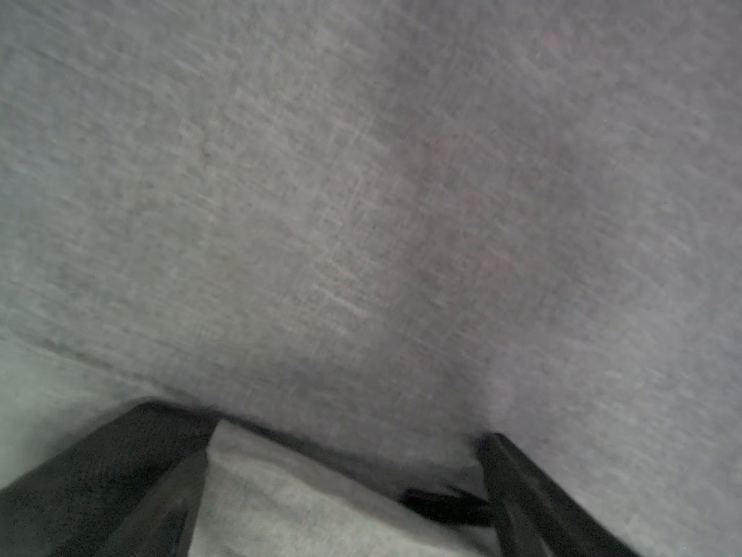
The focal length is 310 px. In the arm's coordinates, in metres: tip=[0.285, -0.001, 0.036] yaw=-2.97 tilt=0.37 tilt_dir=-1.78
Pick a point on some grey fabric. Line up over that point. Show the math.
Grey fabric: at (394, 227)
Where the gripper would land: (351, 451)
Offset right in the image ≈ 0.009 m
Offset up in the image ≈ 0.064 m
Image right, in the arm's axes = (cos(yaw), sin(yaw)) = (cos(-2.97), sin(-2.97)) = (-0.985, -0.171)
Image up, in the arm's axes = (-sin(yaw), cos(yaw)) = (0.171, -0.985)
Move = offset right × image right + offset up × image up = 0.009 × (-0.985, -0.171) + 0.064 × (0.171, -0.985) = (0.002, -0.065) m
Goal = tip + move = (0.285, -0.001) + (0.002, -0.065) = (0.287, -0.066) m
Length of the move = √(0.002² + (-0.065)²) = 0.065 m
Lined up before the move (within 0.02 m)? 0.065 ≥ 0.02, so no
